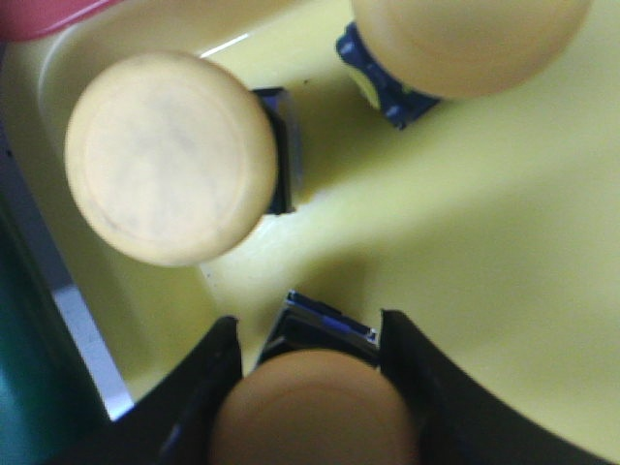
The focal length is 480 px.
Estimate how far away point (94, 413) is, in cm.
11.5
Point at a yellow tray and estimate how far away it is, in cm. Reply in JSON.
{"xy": [503, 251], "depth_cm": 15.8}
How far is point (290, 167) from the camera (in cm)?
13.5
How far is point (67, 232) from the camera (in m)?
0.136
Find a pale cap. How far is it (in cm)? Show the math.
Pixel: (170, 155)
Opposite edges: (64, 159), (278, 159)
Apparent span = 278 − 64 = 214 px
Real span ≈ 3.9 cm
Depth = focal length × real span / apparent span = 480 × 3.9 / 214 = 8.7 cm
